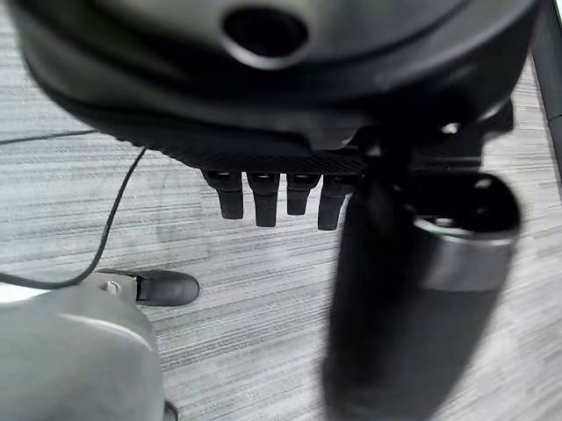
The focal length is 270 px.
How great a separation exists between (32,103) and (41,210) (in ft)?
0.646

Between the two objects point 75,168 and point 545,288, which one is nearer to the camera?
point 75,168

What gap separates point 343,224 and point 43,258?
2.015 feet

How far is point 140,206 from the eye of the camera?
532mm

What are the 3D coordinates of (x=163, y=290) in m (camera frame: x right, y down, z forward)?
(-0.234, 0.126, 0.482)

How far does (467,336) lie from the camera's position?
0.203 ft

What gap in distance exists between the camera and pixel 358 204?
2.78 inches

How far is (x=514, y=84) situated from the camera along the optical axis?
4.9cm

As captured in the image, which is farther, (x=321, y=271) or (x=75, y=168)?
(x=321, y=271)

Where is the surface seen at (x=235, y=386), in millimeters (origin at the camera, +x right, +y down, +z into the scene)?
(-126, 355, 576)

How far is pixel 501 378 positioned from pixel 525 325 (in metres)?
0.220

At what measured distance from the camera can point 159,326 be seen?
0.525 metres

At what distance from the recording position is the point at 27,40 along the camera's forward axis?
4.7cm

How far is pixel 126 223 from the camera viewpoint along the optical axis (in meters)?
0.523

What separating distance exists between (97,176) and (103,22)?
1.916 feet

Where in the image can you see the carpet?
(255, 285)

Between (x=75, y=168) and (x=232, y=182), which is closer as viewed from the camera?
(x=232, y=182)

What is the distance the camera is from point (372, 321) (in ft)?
0.221
